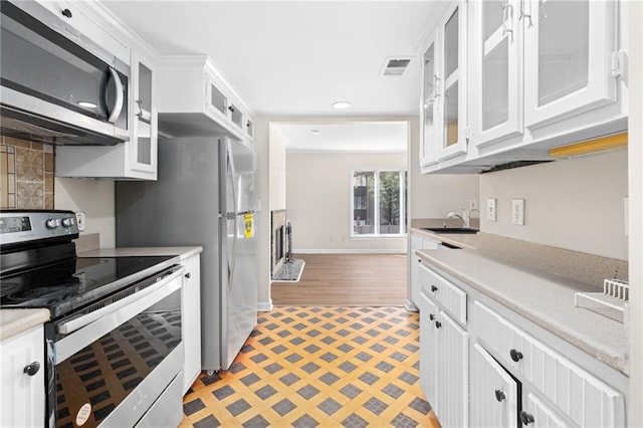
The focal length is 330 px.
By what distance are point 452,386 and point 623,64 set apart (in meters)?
1.27

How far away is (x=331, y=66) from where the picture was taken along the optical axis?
2391mm

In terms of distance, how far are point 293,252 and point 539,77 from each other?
6742mm

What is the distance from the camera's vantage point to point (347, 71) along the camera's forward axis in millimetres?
2480

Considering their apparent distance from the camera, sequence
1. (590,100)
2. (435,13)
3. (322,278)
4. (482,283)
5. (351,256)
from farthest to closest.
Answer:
(351,256) > (322,278) > (435,13) > (482,283) > (590,100)

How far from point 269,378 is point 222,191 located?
1.31 metres

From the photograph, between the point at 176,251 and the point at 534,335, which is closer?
the point at 534,335

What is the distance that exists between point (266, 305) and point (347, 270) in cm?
230

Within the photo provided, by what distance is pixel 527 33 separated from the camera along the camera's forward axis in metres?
1.04

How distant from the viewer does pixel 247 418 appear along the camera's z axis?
1.83 metres

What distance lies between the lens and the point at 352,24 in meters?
1.83

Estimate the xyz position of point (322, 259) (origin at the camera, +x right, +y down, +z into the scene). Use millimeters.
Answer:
(10, 930, 6668)

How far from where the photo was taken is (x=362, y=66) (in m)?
2.39

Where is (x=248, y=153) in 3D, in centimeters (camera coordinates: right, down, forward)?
(-60, -50, 270)

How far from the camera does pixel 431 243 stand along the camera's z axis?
10.1ft

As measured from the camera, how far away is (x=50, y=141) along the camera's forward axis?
1693 mm

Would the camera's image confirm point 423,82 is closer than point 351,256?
Yes

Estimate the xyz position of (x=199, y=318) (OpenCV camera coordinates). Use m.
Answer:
(-0.79, 0.68, 2.13)

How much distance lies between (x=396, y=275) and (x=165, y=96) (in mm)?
4124

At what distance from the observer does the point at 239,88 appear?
2.86m

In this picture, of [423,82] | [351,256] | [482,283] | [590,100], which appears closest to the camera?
[590,100]

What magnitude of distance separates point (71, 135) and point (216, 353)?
1.55 metres
